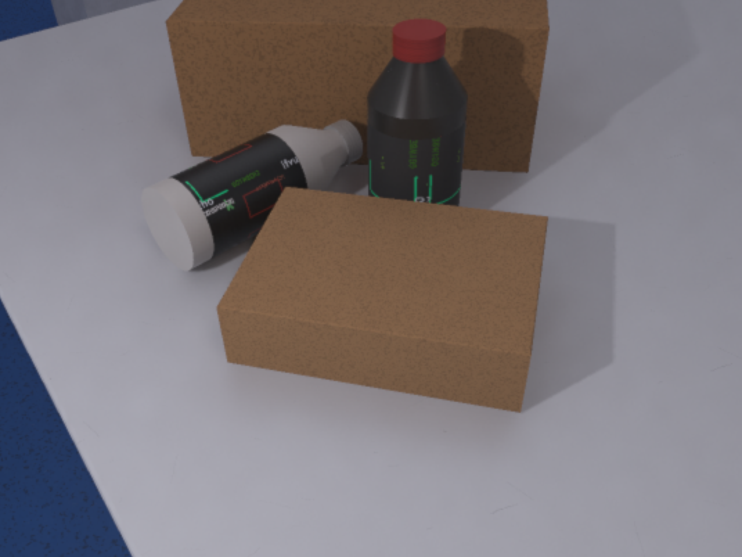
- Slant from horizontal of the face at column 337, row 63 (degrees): 90
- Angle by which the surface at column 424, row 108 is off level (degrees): 57
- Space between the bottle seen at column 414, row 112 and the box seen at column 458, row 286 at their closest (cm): 1.0
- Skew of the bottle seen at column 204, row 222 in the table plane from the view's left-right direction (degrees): 44
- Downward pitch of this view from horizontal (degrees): 39
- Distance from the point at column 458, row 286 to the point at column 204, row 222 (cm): 15.9
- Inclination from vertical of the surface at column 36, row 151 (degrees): 90
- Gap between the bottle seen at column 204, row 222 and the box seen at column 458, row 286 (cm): 0.4
